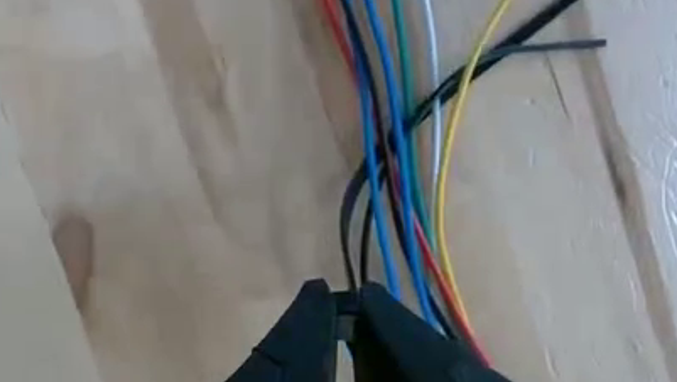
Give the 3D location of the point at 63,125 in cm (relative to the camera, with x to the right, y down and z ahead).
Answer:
(-7.8, -1.8, 14.9)

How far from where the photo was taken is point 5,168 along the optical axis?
0.144 metres

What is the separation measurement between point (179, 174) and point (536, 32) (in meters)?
0.128

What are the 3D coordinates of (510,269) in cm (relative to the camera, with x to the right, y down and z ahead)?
(5.6, 2.6, 18.5)

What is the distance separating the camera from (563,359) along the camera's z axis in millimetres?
188

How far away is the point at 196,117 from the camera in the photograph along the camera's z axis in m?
0.159

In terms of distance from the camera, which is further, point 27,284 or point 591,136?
point 591,136

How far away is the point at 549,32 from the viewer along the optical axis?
194 mm

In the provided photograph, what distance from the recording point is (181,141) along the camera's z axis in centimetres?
15.8

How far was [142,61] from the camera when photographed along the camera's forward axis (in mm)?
156

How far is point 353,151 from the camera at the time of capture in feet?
0.565

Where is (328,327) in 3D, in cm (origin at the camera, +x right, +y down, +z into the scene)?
(-0.2, 2.0, 8.1)

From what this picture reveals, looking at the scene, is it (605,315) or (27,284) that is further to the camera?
(605,315)

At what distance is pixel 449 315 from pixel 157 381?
92mm

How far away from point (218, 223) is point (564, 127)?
4.77 inches

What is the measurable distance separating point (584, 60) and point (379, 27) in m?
0.075

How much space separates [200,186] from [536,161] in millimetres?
111

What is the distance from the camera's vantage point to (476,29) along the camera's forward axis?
18.7 centimetres

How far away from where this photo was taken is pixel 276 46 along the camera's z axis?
167 mm

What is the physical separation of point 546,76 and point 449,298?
0.269ft

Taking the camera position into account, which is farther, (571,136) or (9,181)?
(571,136)
